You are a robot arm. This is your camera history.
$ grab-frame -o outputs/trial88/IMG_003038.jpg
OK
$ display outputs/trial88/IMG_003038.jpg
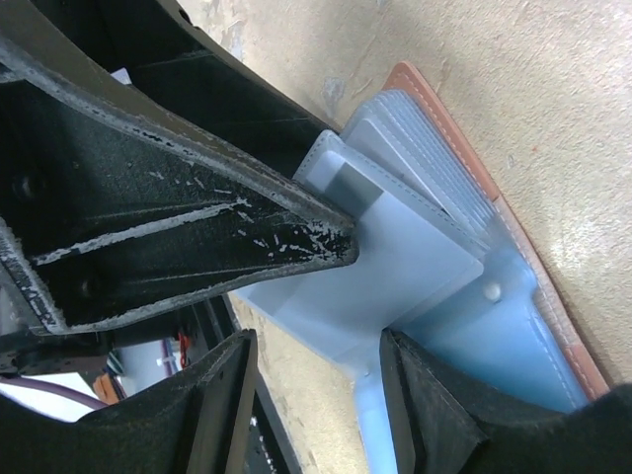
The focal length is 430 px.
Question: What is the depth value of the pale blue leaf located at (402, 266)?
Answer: 129 mm.

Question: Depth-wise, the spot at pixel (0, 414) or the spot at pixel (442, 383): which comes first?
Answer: The spot at pixel (0, 414).

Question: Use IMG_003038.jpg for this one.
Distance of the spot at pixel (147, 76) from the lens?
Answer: 154 mm.

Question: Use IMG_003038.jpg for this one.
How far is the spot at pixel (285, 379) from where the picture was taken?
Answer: 252 mm.

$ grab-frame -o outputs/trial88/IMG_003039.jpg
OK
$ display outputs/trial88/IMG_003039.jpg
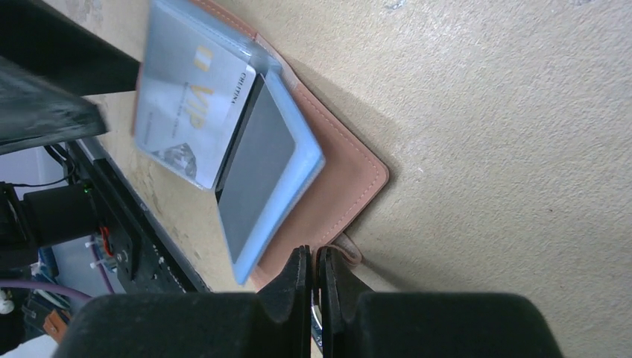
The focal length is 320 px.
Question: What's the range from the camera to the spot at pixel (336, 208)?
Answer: 150 mm.

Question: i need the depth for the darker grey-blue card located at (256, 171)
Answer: 158 mm.

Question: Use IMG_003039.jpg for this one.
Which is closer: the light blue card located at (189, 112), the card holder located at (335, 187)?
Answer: The card holder.

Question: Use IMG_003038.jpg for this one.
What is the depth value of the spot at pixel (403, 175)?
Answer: 124 mm.

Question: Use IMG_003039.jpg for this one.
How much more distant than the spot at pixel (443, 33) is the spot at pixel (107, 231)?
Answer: 258 mm.

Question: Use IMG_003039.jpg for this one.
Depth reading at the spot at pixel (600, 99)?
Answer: 86 mm.

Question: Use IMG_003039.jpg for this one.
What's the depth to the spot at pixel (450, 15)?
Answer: 105 mm.

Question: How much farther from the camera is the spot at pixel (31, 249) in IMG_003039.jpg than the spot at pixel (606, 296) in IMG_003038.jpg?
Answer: 221 mm.

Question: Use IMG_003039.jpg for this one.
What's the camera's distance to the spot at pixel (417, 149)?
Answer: 123 mm.

